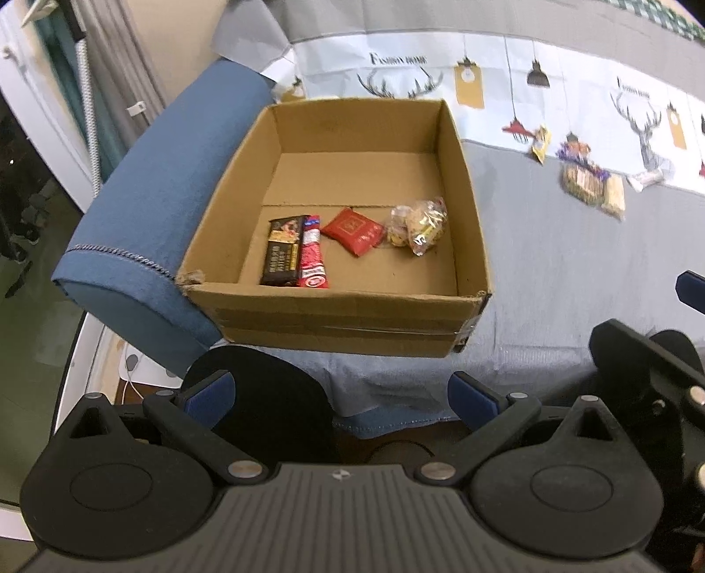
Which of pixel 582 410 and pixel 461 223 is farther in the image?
pixel 461 223

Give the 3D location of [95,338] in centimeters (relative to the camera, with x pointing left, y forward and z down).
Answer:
(86.4, 89.7, 15.4)

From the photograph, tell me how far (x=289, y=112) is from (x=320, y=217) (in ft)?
0.63

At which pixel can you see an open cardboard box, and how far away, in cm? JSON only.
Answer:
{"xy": [352, 318], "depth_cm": 28.9}

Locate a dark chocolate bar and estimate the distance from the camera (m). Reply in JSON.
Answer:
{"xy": [282, 251], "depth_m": 0.380}

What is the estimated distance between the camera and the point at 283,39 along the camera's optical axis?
1.741 ft

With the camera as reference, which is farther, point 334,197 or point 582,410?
point 334,197

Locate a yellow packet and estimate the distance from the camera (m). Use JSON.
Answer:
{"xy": [540, 143], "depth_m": 0.500}

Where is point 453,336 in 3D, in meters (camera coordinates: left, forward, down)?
(-0.105, 0.301, 0.040)

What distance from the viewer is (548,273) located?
15.14 inches

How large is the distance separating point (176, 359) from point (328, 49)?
67.4 cm

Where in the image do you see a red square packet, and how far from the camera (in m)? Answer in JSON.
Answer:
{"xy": [352, 229], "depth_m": 0.407}

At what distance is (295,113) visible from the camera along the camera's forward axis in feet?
1.50

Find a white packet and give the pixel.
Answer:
(645, 178)

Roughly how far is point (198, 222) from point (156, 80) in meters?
0.88

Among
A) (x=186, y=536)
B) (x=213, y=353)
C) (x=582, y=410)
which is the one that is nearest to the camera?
(x=186, y=536)

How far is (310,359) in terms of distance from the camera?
0.38 metres

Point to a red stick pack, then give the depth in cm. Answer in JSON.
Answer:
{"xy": [311, 253], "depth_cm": 39.5}

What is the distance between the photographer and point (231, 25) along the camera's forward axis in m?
0.51

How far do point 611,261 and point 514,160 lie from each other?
0.26m

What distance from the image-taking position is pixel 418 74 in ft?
1.95

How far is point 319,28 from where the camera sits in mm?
538

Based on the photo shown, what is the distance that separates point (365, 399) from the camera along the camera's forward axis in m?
0.39
